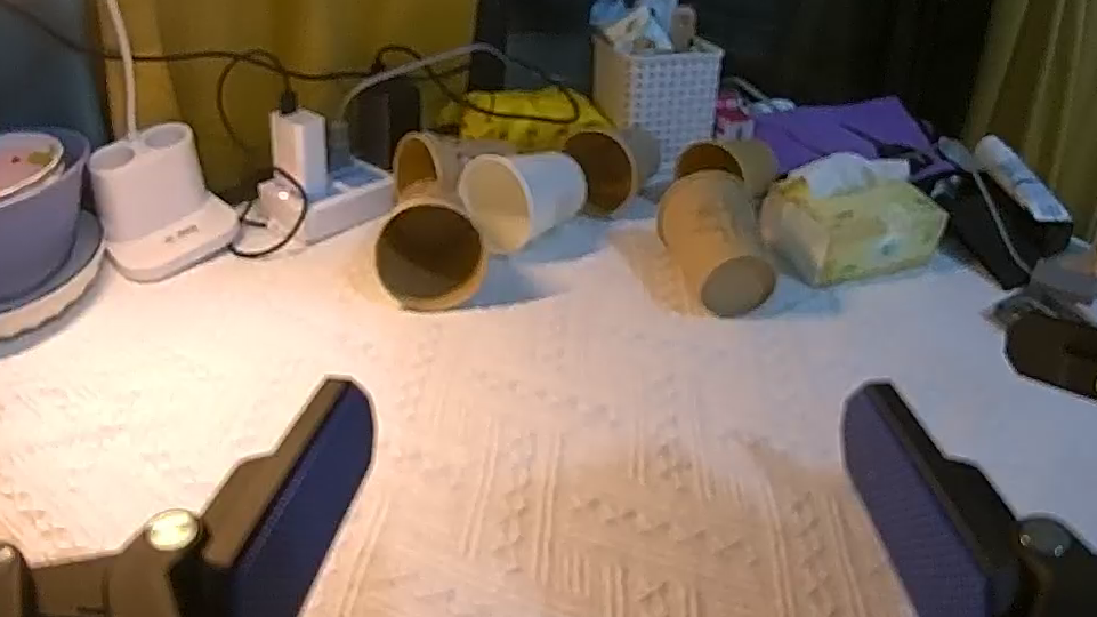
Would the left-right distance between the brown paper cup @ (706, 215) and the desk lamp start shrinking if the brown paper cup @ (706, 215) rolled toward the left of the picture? yes
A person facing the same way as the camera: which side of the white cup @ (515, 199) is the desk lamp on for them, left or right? left
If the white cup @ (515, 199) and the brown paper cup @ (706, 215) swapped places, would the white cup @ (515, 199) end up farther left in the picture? no
